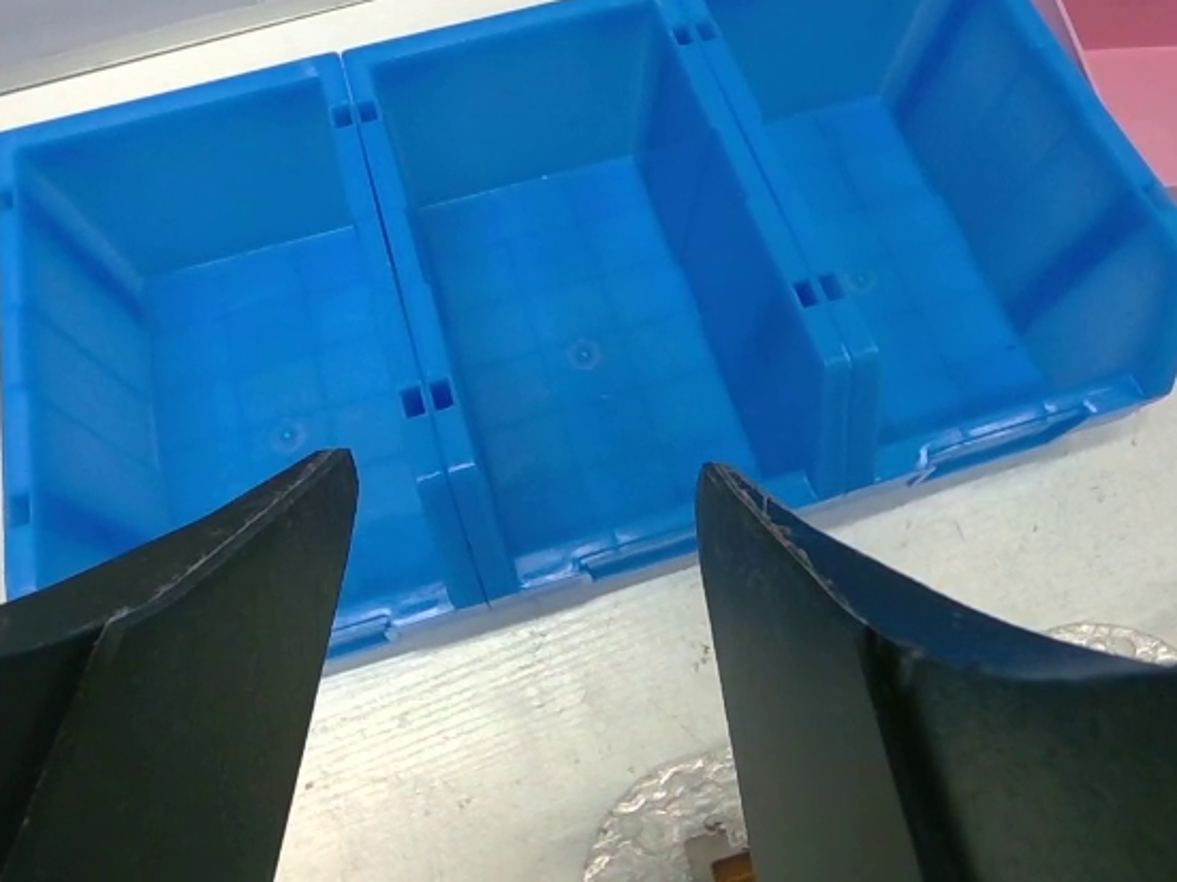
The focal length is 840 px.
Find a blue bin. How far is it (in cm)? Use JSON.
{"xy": [203, 327], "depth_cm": 43.6}
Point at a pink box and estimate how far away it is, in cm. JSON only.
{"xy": [1143, 18], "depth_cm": 47.5}
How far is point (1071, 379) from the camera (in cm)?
39.5
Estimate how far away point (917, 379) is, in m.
0.417
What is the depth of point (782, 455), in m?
0.365
